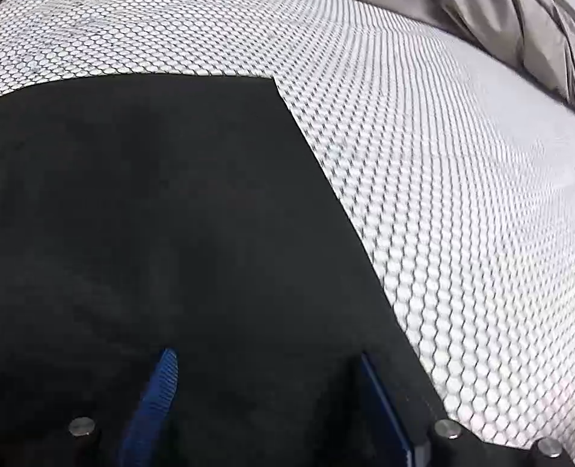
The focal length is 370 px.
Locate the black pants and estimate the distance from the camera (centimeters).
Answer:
(64, 255), 14.3 centimeters

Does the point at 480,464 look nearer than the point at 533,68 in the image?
Yes

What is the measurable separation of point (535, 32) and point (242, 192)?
76.0 centimetres

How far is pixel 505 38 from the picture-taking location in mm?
591

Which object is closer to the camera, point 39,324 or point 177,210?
point 39,324

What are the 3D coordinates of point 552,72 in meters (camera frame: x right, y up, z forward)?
(0.565, 0.354, 0.586)

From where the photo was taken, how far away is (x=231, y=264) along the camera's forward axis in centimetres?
16.7

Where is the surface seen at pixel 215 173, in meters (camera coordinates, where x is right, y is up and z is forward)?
(-0.039, 0.033, 0.200)

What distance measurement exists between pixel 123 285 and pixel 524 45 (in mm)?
828

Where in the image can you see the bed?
(486, 219)

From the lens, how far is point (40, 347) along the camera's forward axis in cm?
11.8

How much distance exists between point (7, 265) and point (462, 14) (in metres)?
0.793

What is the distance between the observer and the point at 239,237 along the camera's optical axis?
6.97 inches

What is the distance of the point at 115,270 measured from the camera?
146 mm

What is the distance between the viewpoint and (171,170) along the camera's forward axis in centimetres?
19.4

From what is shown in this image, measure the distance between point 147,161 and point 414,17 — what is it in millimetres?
643

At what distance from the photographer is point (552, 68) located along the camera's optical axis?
1.911 feet

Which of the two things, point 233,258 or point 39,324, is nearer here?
point 39,324

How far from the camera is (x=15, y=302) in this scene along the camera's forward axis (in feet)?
0.410
